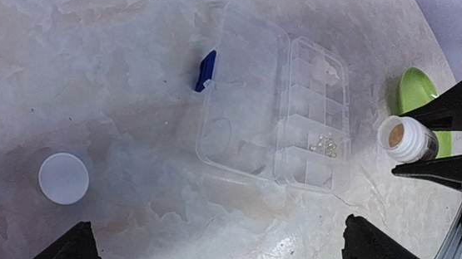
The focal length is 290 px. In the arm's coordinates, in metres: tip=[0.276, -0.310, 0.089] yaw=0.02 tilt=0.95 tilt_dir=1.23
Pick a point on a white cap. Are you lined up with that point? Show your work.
White cap: at (62, 174)
Going straight down, the gripper lands at: (161, 229)
Offset right in the image: about -0.059 m
Offset up in the image: about 0.027 m
Image right, in the arm's axes = (cos(yaw), sin(yaw)) = (cos(0.02), sin(0.02)) = (1.000, 0.020)
Image up, in the arm's axes = (-sin(yaw), cos(yaw)) = (-0.020, 1.000)
Move = offset right * image right + offset up * image up = -0.059 * (1.000, 0.020) + 0.027 * (-0.020, 1.000) = (-0.060, 0.026) m
Target = tip + move = (0.276, -0.310) + (-0.060, 0.026) = (0.216, -0.284) m
Distance to move = sqrt((-0.060)^2 + 0.026^2) = 0.065 m
Lined up (within 0.02 m)? 0.065 >= 0.02, so no
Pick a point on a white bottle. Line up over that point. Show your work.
White bottle: at (404, 139)
Going straight down, the gripper lands at: (161, 229)
Offset right in the image: about 0.137 m
Offset up in the image: about 0.045 m
Image right, in the arm's axes = (cos(yaw), sin(yaw)) = (cos(0.02), sin(0.02)) = (1.000, 0.020)
Image up, in the arm's axes = (-sin(yaw), cos(yaw)) = (-0.020, 1.000)
Move = offset right * image right + offset up * image up = 0.137 * (1.000, 0.020) + 0.045 * (-0.020, 1.000) = (0.136, 0.048) m
Target = tip + move = (0.276, -0.310) + (0.136, 0.048) = (0.412, -0.262) m
Distance to move = sqrt(0.136^2 + 0.048^2) = 0.144 m
Lined up to begin with (within 0.02 m)? 0.144 >= 0.02, so no
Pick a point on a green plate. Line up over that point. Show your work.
Green plate: at (418, 91)
Going straight down, the gripper lands at: (161, 229)
Offset right in the image: about 0.346 m
Offset up in the image: about 0.144 m
Image right, in the arm's axes = (cos(yaw), sin(yaw)) = (cos(0.02), sin(0.02)) = (1.000, 0.020)
Image up, in the arm's axes = (-sin(yaw), cos(yaw)) = (-0.020, 1.000)
Move = offset right * image right + offset up * image up = 0.346 * (1.000, 0.020) + 0.144 * (-0.020, 1.000) = (0.343, 0.151) m
Target = tip + move = (0.276, -0.310) + (0.343, 0.151) = (0.619, -0.159) m
Distance to move = sqrt(0.343^2 + 0.151^2) = 0.375 m
Lined up to begin with (within 0.02 m)? 0.375 >= 0.02, so no
